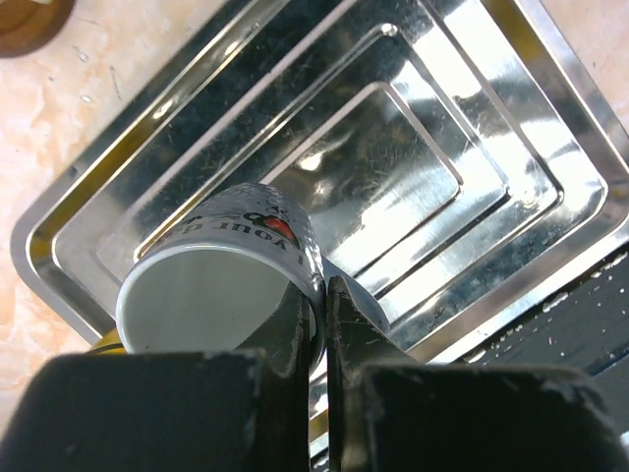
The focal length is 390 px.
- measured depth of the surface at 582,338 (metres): 0.258
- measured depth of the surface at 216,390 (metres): 0.032
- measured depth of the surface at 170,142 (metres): 0.238
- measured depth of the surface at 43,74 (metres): 0.233
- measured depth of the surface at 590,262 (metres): 0.245
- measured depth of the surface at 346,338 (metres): 0.086
